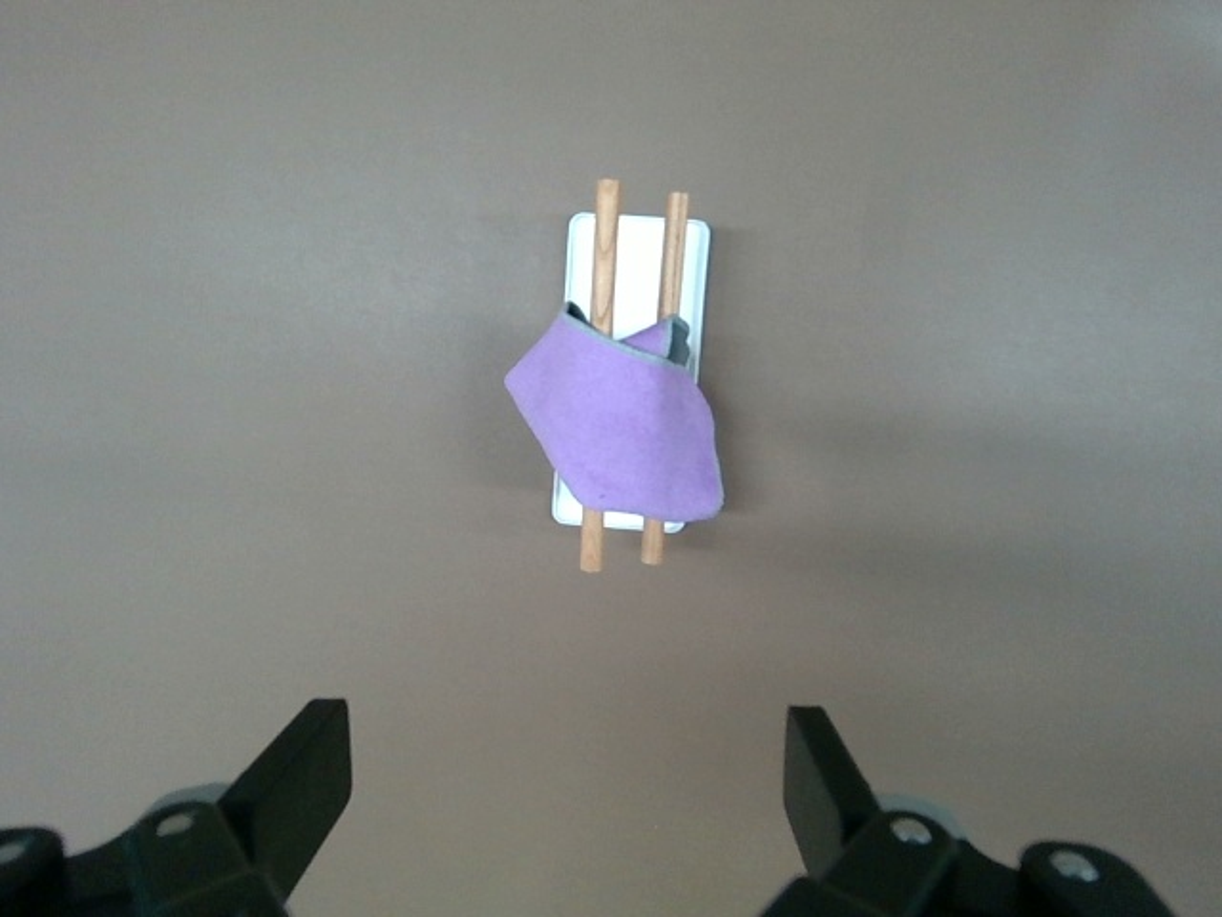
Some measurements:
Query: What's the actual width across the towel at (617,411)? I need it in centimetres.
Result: 10.8 cm wide.
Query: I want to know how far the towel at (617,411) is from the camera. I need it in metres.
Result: Approximately 0.447 m.
